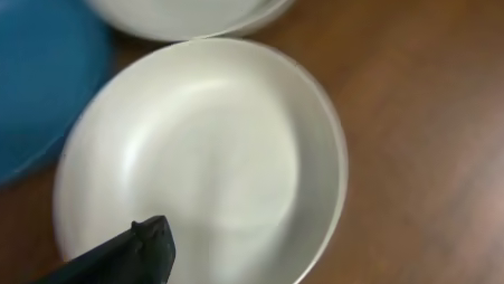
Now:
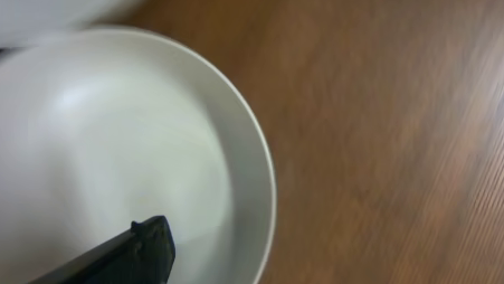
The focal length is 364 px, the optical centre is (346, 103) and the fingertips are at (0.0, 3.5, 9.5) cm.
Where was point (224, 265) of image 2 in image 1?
[272, 259]
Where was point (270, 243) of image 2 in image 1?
[325, 245]
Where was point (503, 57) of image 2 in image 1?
out of view
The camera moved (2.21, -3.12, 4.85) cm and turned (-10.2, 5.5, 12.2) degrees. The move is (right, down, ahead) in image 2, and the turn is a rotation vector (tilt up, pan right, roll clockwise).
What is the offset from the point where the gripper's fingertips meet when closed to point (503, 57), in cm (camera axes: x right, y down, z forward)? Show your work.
In image 1: out of view, so can't triangulate
Depth by eye ≈ 26.3 cm
Right of the camera = (x - centre x) · depth / focal length = (503 - 346) · 26.3 / 364 = 11.3 cm
Down from the camera = (y - centre y) · depth / focal length = (57 - 103) · 26.3 / 364 = -3.3 cm
Offset = (right, down, depth) - fingertips = (11.3, -3.3, 26.3) - (0.0, 3.5, 9.5) = (11.3, -6.8, 16.8) cm
Would closing now pinch that exact spot? no
